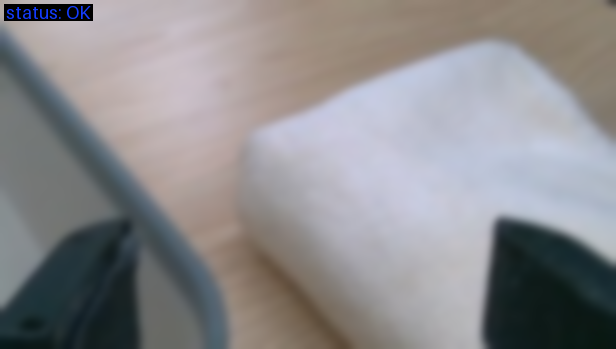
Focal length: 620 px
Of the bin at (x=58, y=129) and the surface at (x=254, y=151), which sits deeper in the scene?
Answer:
the surface at (x=254, y=151)
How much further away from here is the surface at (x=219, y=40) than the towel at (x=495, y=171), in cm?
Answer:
14.0 centimetres
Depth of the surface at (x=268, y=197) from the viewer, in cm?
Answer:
22.6 centimetres
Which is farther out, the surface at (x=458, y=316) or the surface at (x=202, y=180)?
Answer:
the surface at (x=202, y=180)
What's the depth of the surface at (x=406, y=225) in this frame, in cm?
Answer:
20.6 centimetres
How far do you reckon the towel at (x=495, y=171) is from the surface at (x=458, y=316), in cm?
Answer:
7.0 centimetres
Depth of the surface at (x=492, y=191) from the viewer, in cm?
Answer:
22.2 centimetres
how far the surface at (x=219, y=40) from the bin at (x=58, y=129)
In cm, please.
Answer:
21.4 centimetres
